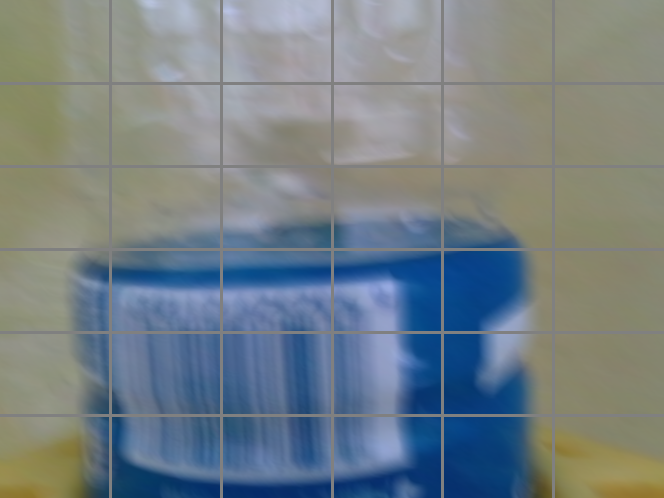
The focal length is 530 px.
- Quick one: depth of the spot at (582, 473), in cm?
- 7.1 cm or so.
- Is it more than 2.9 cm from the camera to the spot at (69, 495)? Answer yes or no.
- Yes
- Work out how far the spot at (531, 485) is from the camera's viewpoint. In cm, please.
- 7.3 cm from the camera.
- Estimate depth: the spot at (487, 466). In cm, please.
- 6.4 cm.
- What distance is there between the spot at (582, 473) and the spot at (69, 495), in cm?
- Looks like 6.7 cm.
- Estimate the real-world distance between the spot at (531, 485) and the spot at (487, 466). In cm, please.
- That's roughly 1.4 cm.
